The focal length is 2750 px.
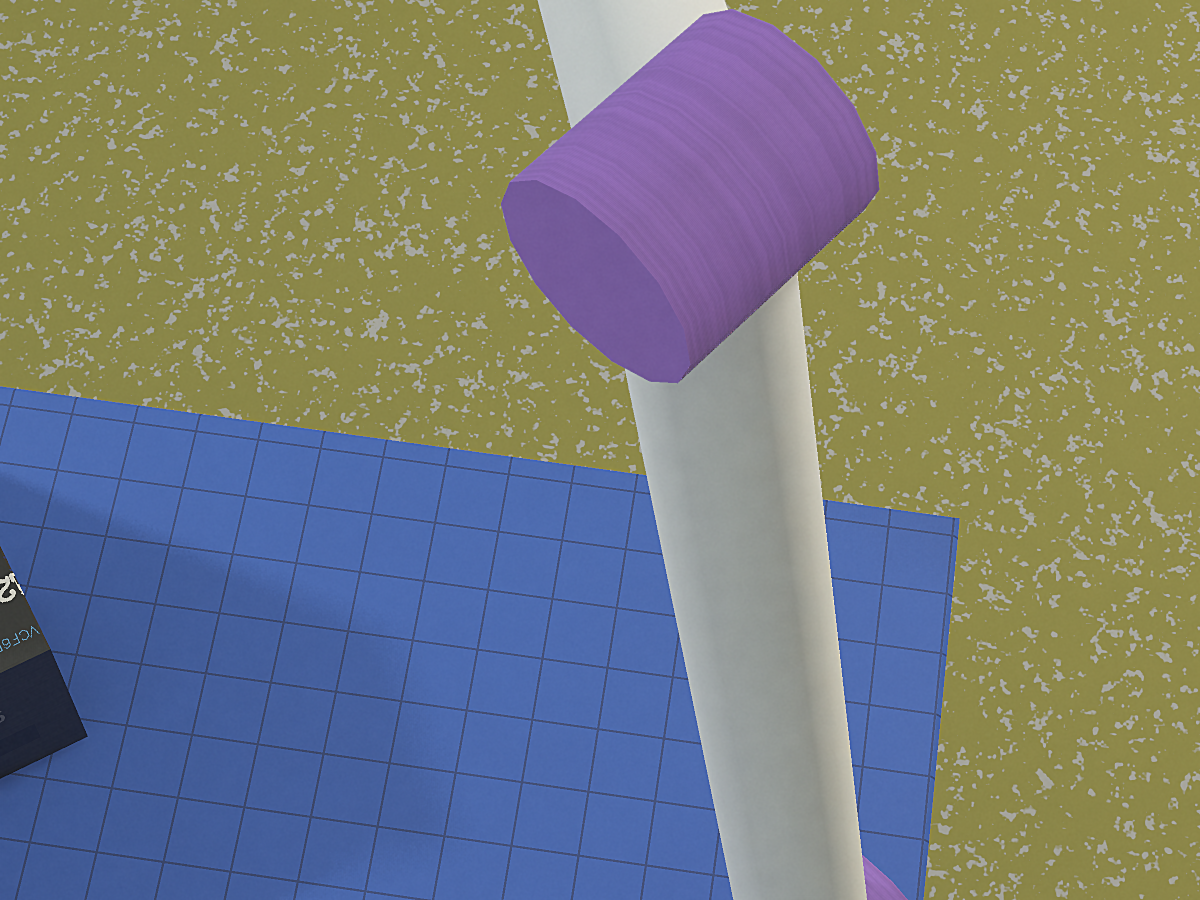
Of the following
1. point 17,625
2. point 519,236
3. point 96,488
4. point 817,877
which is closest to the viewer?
point 519,236

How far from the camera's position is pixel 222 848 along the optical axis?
42.56 inches

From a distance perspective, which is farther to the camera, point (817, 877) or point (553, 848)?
point (553, 848)

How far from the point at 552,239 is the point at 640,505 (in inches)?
22.36

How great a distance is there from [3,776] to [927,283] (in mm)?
1046

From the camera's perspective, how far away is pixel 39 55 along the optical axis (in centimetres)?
206.4

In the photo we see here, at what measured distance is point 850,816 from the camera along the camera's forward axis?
82.3cm

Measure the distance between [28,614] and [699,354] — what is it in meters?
0.508

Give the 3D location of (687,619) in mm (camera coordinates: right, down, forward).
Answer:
(23, 44, 718)

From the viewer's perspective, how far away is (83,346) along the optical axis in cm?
195.4

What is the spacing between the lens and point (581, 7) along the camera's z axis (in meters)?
0.629

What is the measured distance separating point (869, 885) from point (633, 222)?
15.94 inches

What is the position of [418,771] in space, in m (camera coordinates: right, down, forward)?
(-0.072, 0.128, 1.097)

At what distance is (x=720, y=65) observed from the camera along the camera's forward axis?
58.0 centimetres

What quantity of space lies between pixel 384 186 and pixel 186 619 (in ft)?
3.058

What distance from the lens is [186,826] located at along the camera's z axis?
1.085m

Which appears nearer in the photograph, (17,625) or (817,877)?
(817,877)

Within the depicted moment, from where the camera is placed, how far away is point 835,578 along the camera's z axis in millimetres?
1137

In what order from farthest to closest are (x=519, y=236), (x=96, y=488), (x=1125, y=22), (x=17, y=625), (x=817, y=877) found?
1. (x=1125, y=22)
2. (x=96, y=488)
3. (x=17, y=625)
4. (x=817, y=877)
5. (x=519, y=236)

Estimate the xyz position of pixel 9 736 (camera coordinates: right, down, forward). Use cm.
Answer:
(-22.8, 11.1, 106.3)

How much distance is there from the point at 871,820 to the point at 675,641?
0.108 m

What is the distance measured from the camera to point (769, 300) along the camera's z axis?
1.979ft
